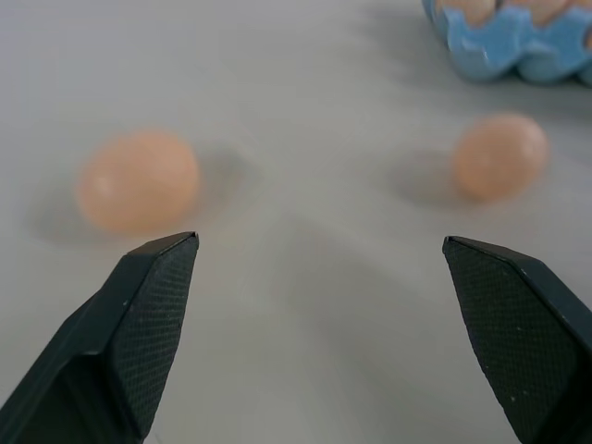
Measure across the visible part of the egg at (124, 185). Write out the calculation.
Actual size ≈ 5.0 cm
Edge pixels: (75, 195), (198, 171)
Apparent size = sqrt((198 - 75)^2 + (195 - 171)^2) = 125 px
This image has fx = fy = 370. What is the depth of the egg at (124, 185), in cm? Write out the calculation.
Distance from the camera = focal length * actual size / apparent size = 370 * 5.0 / 125 = 14.8 cm
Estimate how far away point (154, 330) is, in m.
0.071
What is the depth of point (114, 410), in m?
0.060
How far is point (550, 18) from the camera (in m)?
0.243
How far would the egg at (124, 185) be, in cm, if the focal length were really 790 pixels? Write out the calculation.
Distance from the camera = focal length * actual size / apparent size = 790 * 5.0 / 125 = 31.6 cm
